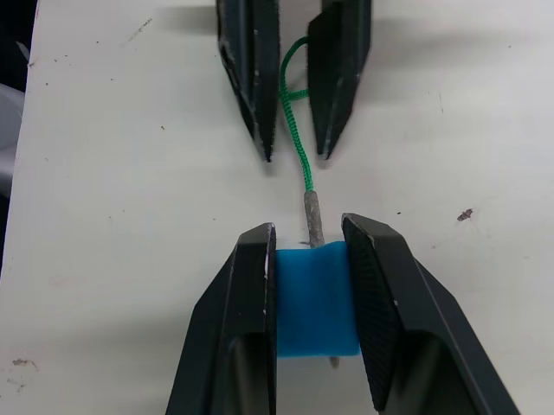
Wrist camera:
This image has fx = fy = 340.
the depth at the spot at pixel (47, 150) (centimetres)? 12.1 centimetres
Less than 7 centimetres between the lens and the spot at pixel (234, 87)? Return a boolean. false
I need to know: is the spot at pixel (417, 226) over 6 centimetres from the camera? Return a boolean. true
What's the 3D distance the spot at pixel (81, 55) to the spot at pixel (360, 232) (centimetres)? 12.9 centimetres
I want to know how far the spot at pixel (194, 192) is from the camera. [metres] 0.117 metres
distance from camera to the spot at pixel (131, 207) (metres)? 0.115 metres
